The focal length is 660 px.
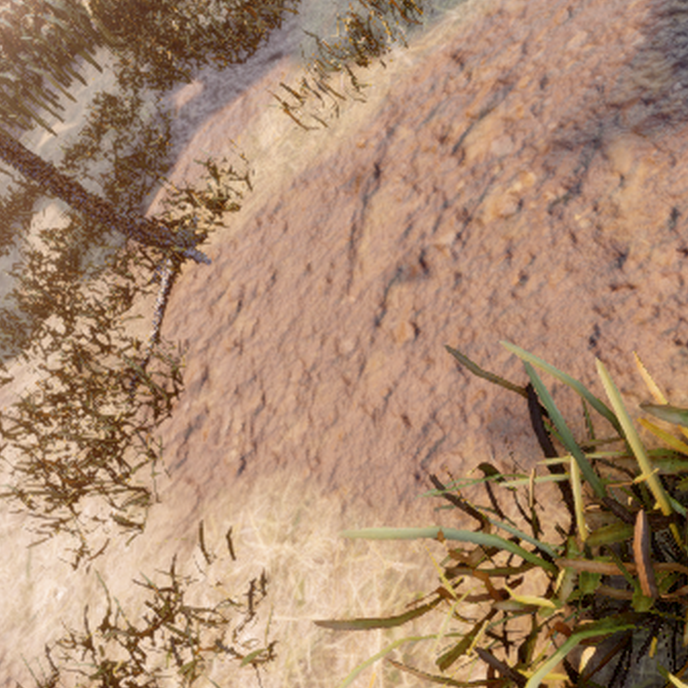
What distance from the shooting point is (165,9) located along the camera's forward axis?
11812 millimetres

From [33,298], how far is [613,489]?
773 centimetres

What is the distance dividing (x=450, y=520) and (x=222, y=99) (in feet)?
22.2

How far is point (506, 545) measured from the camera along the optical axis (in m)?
2.96

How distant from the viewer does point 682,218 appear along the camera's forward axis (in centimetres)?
360

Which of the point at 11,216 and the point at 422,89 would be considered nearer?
the point at 422,89

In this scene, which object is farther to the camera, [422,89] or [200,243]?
[200,243]

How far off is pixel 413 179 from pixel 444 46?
4.91ft

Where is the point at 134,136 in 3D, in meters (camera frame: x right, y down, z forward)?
(-3.07, -3.10, 9.92)

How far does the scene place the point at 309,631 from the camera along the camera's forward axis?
422 cm

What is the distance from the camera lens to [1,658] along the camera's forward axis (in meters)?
5.85

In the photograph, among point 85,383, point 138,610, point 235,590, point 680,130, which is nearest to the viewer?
point 680,130

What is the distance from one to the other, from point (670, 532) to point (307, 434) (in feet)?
9.04

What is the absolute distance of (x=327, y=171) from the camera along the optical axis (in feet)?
20.7

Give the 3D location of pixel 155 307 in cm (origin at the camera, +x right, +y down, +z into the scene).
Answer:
(-197, -41, 717)

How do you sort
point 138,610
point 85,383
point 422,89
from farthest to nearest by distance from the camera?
point 85,383
point 422,89
point 138,610

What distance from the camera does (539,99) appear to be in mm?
4769

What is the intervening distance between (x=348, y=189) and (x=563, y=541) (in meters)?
3.71

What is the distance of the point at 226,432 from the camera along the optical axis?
222 inches

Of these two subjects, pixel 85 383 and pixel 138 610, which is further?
pixel 85 383

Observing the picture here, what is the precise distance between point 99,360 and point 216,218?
2.02 m

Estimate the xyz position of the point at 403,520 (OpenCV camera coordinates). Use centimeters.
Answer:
(38, 108, 410)

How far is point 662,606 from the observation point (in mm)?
2680
